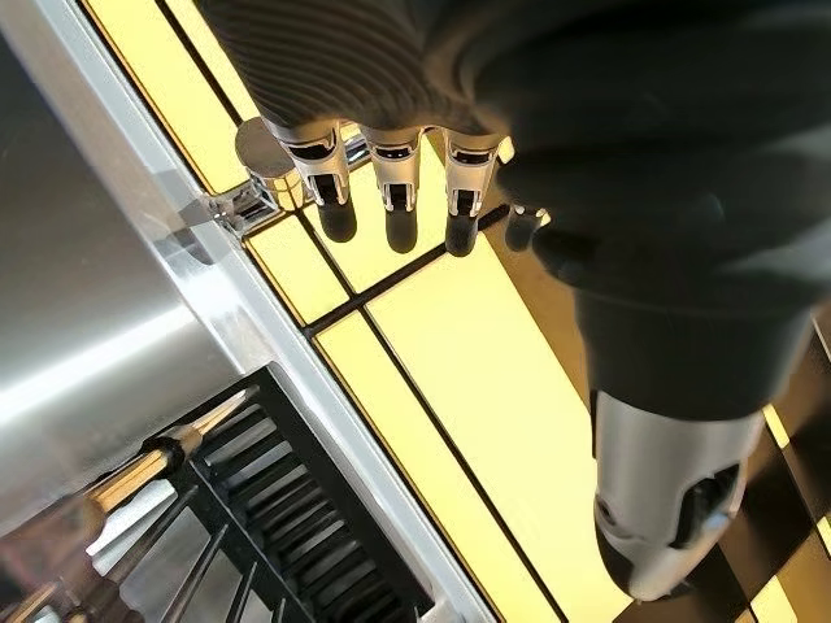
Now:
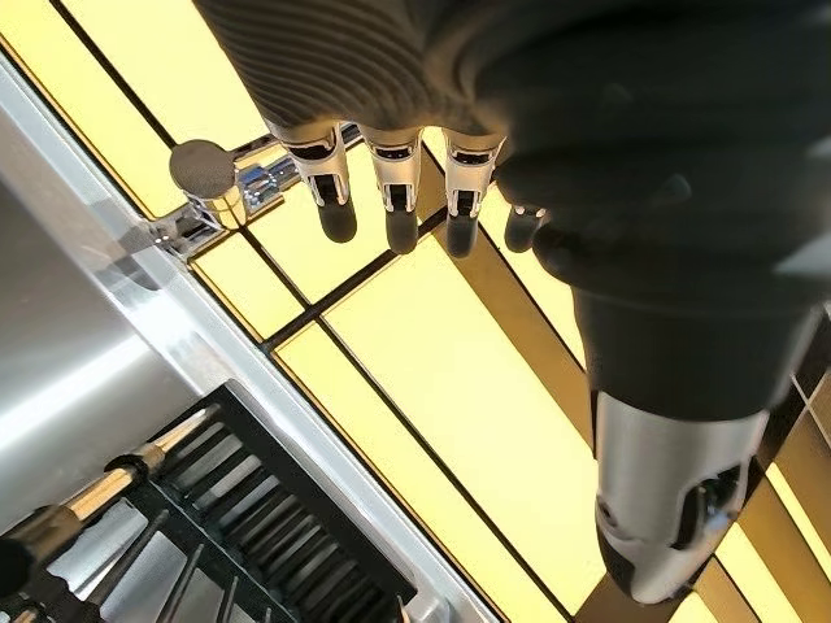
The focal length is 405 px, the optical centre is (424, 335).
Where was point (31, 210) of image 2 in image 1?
[100, 175]
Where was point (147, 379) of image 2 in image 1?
[192, 352]
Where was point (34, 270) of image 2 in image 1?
[97, 234]
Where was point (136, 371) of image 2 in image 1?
[183, 343]
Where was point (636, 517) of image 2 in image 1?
on the gripper
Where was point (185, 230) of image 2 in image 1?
[242, 208]
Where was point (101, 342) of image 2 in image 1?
[153, 310]
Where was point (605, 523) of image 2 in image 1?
on the gripper
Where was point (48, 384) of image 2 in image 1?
[99, 346]
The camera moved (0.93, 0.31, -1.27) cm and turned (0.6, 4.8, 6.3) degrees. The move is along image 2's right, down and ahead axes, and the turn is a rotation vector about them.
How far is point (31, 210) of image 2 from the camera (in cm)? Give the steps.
In image 1: (100, 175)
Lens distortion: small
Without the rotation = (100, 175) rotated by (-0.6, -4.8, -6.3) degrees = (25, 209)
Disparity in x = 25 - 31 = -6 px, too small to triangulate
Estimated depth: about 29.5 cm
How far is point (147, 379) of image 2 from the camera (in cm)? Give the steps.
In image 1: (192, 352)
Lens distortion: small
Without the rotation = (192, 352) rotated by (-0.6, -4.8, -6.3) degrees = (148, 386)
Disparity in y = 386 - 379 = 7 px, too small to triangulate
Estimated depth: about 31.7 cm
